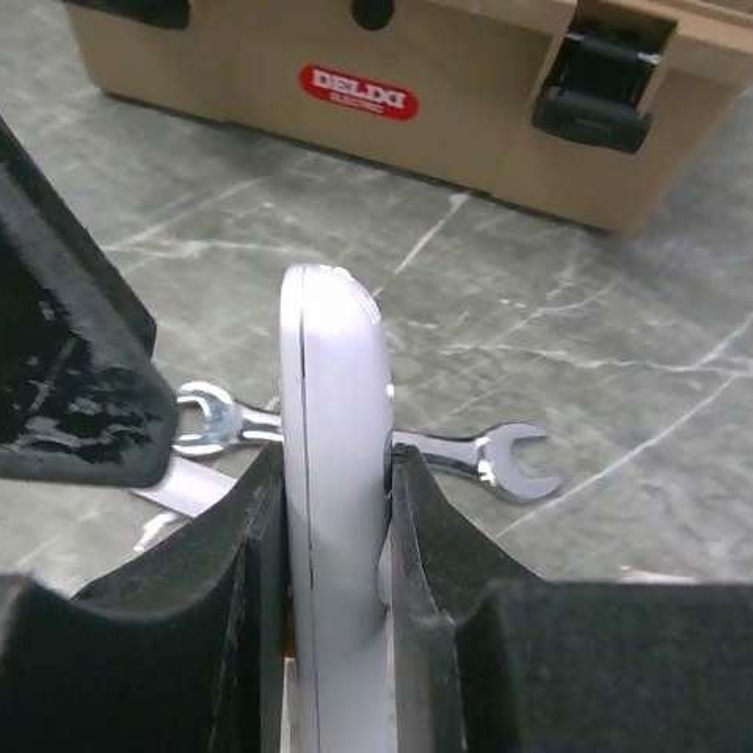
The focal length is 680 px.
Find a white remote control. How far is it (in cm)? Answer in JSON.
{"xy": [336, 407], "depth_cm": 11.2}
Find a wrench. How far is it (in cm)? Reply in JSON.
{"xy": [239, 424], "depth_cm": 37.8}
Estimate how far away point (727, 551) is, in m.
0.38
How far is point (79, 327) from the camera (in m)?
0.08
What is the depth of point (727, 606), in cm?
3.2
